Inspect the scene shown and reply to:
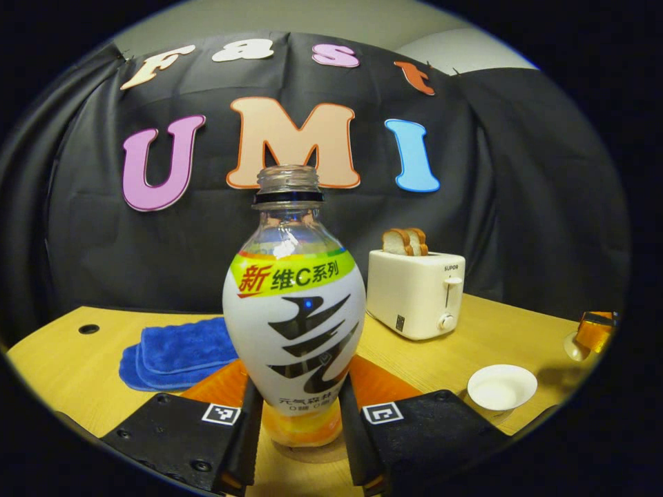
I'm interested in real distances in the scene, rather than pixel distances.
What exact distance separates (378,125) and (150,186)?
83.3cm

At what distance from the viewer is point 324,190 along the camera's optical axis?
667 millimetres

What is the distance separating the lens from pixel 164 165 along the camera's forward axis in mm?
523

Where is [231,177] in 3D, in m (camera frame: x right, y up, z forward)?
(-0.293, 0.244, 0.579)

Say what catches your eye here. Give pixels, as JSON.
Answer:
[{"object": "uncapped white-labelled plastic water bottle", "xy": [293, 310]}]

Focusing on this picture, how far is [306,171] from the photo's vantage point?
88mm

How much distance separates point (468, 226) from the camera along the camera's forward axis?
0.755 meters

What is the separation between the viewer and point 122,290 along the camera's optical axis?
19.78 inches

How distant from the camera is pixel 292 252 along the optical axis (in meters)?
0.075

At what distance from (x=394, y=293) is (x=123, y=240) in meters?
0.837

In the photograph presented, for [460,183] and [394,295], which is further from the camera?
[460,183]

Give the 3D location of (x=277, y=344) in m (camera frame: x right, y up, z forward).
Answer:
(-0.019, -0.040, 0.071)

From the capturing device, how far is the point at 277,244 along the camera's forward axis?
0.253ft

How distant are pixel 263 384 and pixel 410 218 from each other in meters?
0.744

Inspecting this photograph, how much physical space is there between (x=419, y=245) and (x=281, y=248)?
0.414m

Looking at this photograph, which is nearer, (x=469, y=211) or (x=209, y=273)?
(x=209, y=273)

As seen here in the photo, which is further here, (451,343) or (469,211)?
(469,211)

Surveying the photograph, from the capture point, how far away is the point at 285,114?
1.923ft
